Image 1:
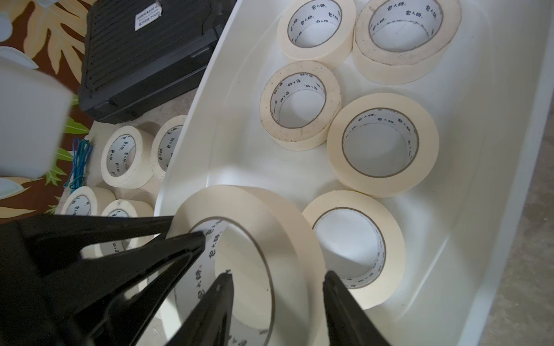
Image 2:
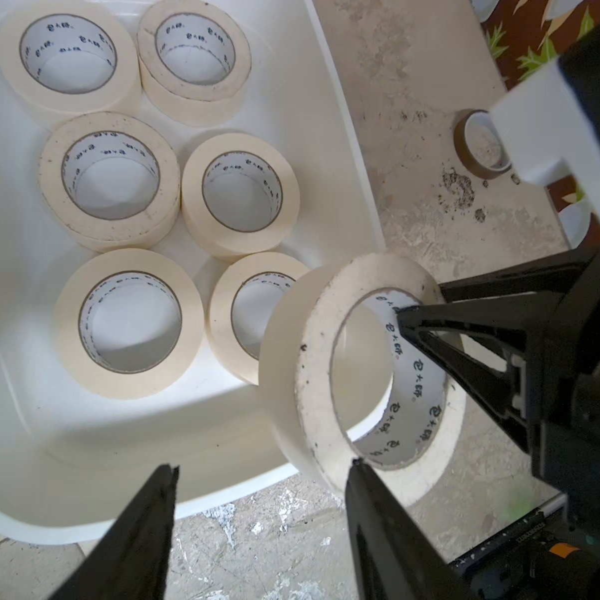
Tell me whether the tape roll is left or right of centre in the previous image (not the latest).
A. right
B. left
A.

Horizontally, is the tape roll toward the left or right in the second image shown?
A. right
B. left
B.

